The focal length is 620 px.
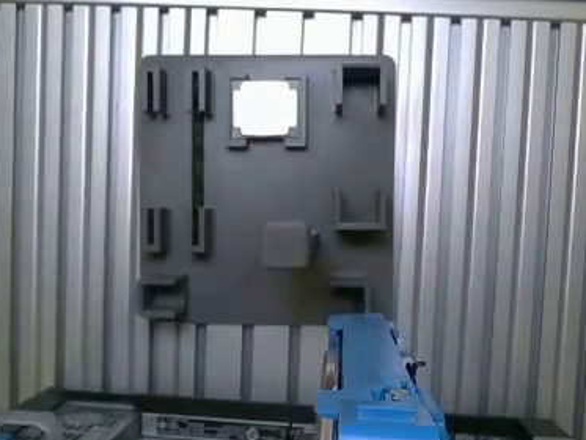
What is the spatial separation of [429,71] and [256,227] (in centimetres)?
18.9

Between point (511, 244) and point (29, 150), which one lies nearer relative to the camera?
point (511, 244)

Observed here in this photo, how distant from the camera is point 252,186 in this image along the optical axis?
504 mm

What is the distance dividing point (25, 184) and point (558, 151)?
44.0 centimetres

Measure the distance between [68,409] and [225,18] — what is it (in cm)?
34.3

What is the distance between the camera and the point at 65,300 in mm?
521

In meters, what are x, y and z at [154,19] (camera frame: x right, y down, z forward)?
(-0.113, -0.163, 0.521)

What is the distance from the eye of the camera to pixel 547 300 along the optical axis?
491mm

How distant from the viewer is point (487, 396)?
49.2cm

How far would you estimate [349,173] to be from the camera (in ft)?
1.635

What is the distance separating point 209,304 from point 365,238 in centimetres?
13.8

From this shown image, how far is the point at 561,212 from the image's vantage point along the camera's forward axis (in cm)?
49.2

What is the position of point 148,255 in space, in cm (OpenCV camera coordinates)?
(-11.7, 3.0, 50.7)

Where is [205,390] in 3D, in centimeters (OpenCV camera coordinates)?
(-7.4, 14.3, 51.0)

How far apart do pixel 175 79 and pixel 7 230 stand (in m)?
0.190

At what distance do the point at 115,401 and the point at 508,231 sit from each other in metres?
0.352

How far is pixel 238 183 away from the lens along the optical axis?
1.657ft

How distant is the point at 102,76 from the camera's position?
52.3 centimetres

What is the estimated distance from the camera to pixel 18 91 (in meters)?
0.528
